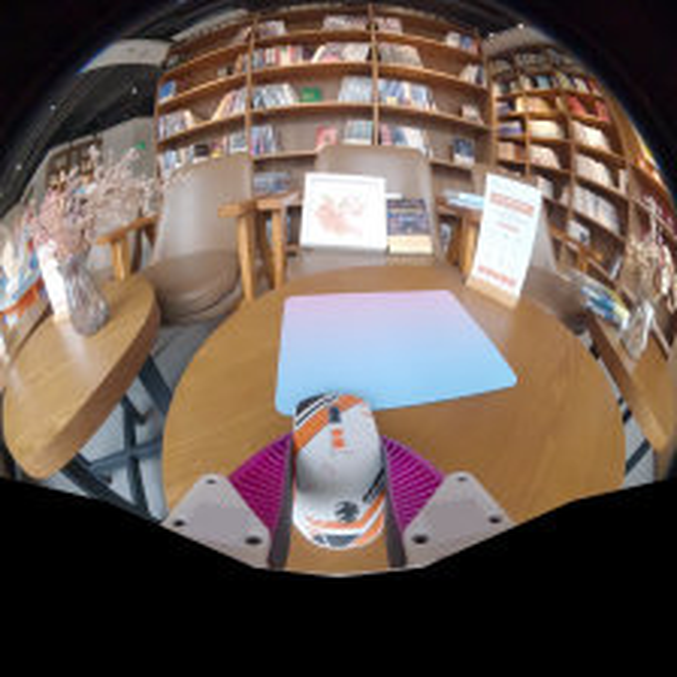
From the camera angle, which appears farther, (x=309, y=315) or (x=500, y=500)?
(x=309, y=315)

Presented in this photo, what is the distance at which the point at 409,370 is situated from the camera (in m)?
0.268

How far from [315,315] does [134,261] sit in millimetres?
1152

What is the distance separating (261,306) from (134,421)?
734mm

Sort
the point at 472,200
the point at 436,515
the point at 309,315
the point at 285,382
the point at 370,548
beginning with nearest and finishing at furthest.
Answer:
1. the point at 436,515
2. the point at 370,548
3. the point at 285,382
4. the point at 309,315
5. the point at 472,200

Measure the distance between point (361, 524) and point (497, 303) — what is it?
1.320ft

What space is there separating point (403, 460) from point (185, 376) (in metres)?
0.244

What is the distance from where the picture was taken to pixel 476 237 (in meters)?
0.643

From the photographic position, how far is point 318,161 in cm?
84.4

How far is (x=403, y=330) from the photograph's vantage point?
320 mm

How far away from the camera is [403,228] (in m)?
0.823

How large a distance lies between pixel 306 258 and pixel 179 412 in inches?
25.22

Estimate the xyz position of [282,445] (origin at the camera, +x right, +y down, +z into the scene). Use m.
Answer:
(-0.031, 0.060, 0.135)

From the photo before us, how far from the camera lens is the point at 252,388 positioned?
0.817 feet

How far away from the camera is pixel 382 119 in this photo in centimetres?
141.0

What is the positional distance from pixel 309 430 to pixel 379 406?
10.2cm

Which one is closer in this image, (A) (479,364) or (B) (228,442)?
(B) (228,442)

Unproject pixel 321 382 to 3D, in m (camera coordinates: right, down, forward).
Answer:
(-0.016, 0.043, 0.255)

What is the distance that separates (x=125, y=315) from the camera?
0.355 meters

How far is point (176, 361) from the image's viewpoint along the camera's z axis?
102.2cm

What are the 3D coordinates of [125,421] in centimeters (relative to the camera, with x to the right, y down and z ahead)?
(-69.0, 27.2, 60.3)

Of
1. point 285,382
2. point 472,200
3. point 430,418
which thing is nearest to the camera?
point 430,418

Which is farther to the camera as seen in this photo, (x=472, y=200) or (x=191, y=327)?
(x=191, y=327)
